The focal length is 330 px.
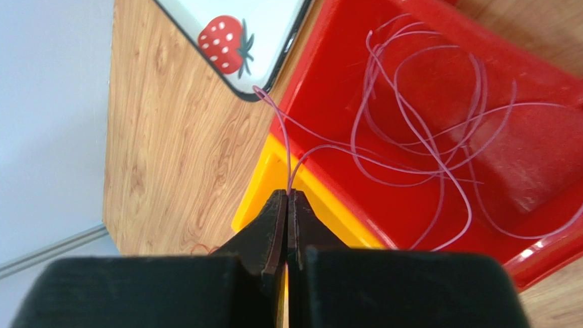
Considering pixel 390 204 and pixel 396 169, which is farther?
pixel 396 169

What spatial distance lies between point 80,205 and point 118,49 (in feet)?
1.734

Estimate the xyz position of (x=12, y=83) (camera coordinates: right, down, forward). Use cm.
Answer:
(-44.8, -12.9, 50.6)

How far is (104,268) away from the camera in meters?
0.034

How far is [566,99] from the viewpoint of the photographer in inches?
4.59

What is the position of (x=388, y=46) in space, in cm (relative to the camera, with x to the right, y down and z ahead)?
(6.9, -8.3, 22.7)

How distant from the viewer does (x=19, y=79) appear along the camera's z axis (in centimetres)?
50.7

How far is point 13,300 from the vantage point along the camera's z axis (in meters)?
0.857

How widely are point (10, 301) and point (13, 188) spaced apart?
398 millimetres

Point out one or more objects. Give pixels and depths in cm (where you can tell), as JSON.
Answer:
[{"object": "red bin", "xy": [332, 92], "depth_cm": 22.9}, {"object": "pale cable", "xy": [423, 128]}]

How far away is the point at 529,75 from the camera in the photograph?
121mm

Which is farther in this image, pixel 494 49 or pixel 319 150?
pixel 319 150

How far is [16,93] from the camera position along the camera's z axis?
20.57 inches

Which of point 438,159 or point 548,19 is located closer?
point 548,19

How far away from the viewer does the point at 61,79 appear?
0.554m

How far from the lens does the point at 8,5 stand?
0.424m

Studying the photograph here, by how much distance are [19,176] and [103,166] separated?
6.90 inches

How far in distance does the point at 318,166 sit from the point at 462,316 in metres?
0.181
